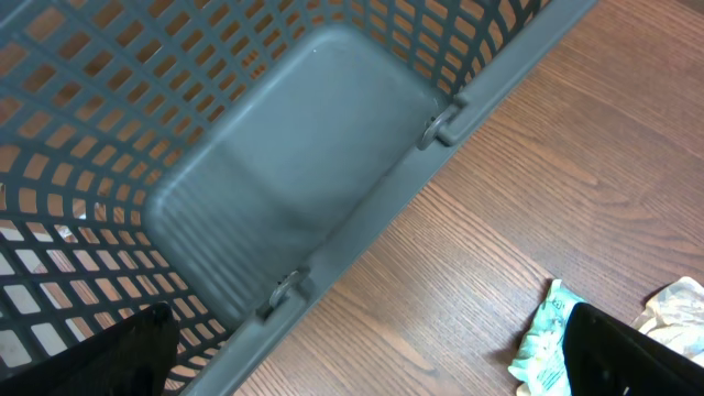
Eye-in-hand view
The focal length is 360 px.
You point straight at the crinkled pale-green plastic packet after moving 7.0 inches right and 8.9 inches down.
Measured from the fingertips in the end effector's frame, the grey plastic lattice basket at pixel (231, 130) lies 6.1 inches left, 1.9 inches down and 14.6 inches forward.
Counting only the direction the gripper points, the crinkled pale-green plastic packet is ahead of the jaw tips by 6.6 inches.
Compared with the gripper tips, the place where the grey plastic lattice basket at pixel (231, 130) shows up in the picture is higher.
